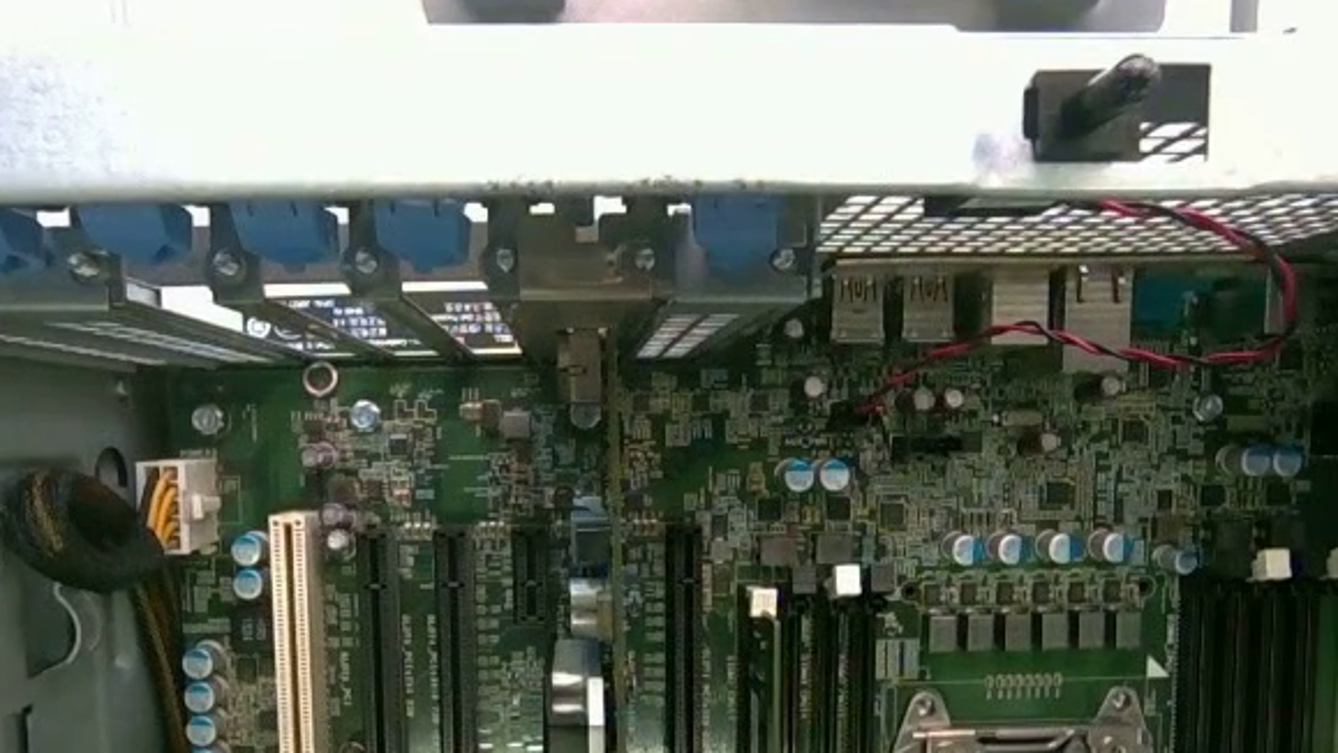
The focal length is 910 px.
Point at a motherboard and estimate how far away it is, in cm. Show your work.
Location: (879, 613)
Opposite edges: (184, 597), (1179, 638)
Size in pixels = √((1179 − 184)² + (638 − 597)²) = 996 px
Actual size ≈ 27.4 cm
Distance = focal length × actual size ÷ size in pixels = 910 × 27.4 ÷ 996 = 25.0 cm
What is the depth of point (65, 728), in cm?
20.3
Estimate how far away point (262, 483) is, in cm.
24.2
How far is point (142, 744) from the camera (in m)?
0.235
